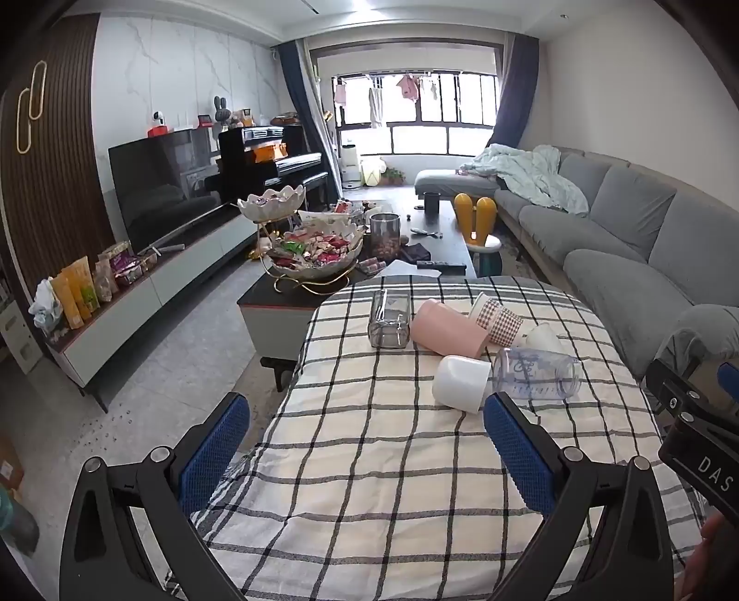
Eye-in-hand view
Prompt: On screen, relative to the pink cup at pixel (439, 328), is the cloth at pixel (370, 489) up or down?
Response: down

Prompt: Relative to the pink cup at pixel (439, 328), where is the white cup at pixel (460, 384) along the camera's left/right, up/down and forward/back axes?
Response: 0.5 cm right; 6.2 cm down; 8.6 cm back

Prompt: is the pink cup at pixel (439, 328) too wide for a gripper opening of 4 cm?
Response: yes

Prompt: Along the camera's depth axis, is the pink cup at pixel (439, 328) closer or farther than the cloth at pixel (370, 489)?
Response: farther

